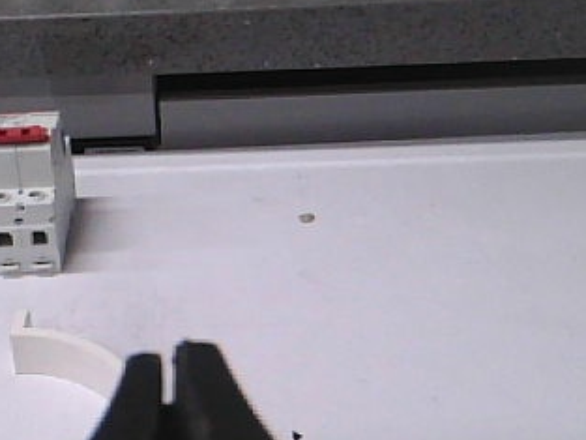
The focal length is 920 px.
**Question:** What's the camera's distance to pixel (58, 10)? Answer in a sentence.
**Answer:** Pixel (58, 10) has a depth from the camera of 531mm.

**Question:** Taking depth into account, what's the distance between pixel (375, 341) and pixel (36, 210)? Answer in a sentence.
**Answer:** Between pixel (375, 341) and pixel (36, 210), the distance is 173mm.

**Question:** Does pixel (470, 433) lie farther from the camera than pixel (360, 293)? Answer yes or no.
**Answer:** no

**Question:** At what distance from the camera does pixel (36, 210) appear? Answer in a sentence.
**Answer:** The depth of pixel (36, 210) is 443mm.

**Question:** quick check: pixel (397, 369) or pixel (450, 223) closer to cam? Answer in a sentence.
**Answer:** In the depth comparison of pixel (397, 369) and pixel (450, 223), the closer one is pixel (397, 369).

**Question:** Report the depth value at pixel (375, 341). Answer in a sentence.
**Answer:** Judging by eye, pixel (375, 341) is 423mm from the camera.

**Question:** Pixel (397, 369) and pixel (58, 10): distance? Answer in a sentence.
**Answer:** Between pixel (397, 369) and pixel (58, 10), the distance is 289mm.

